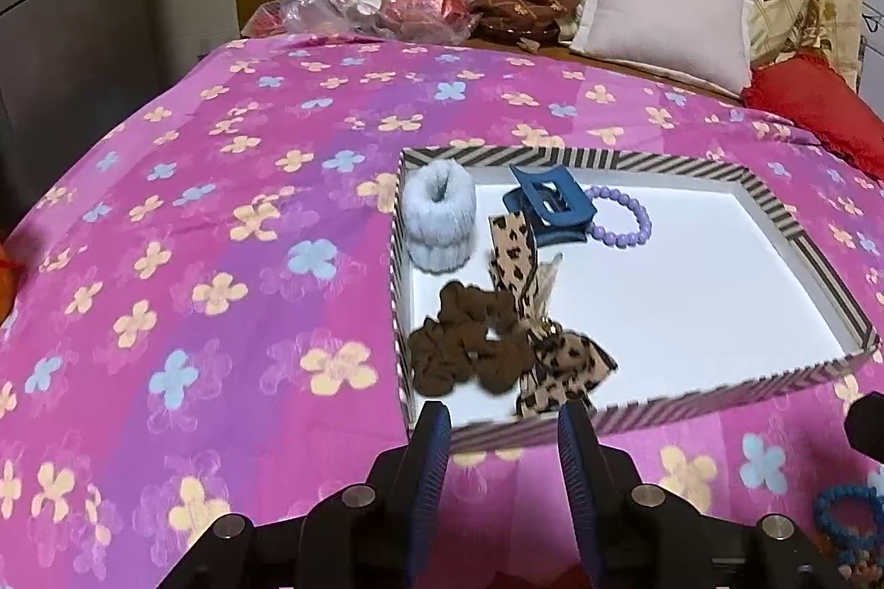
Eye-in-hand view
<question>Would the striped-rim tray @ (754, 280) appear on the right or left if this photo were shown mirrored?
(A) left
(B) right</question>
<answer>(A)</answer>
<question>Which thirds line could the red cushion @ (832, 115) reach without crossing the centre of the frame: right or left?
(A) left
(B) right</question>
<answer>(B)</answer>
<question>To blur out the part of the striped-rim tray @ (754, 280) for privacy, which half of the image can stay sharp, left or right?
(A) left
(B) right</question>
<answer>(A)</answer>
